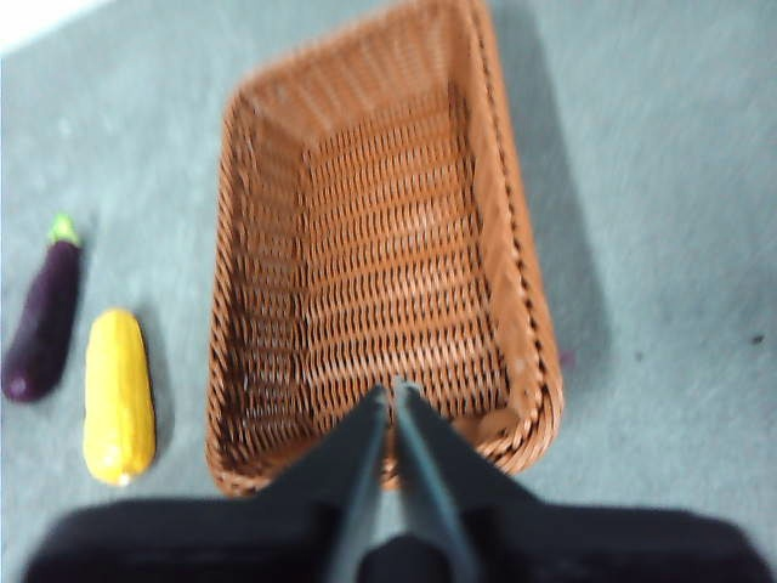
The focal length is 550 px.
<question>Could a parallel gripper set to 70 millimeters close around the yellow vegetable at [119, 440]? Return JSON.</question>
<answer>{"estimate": true}</answer>
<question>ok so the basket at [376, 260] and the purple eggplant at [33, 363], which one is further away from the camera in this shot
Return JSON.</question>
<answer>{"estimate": "purple eggplant"}</answer>
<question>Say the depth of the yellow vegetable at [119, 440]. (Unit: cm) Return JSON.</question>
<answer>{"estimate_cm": 37.2}</answer>
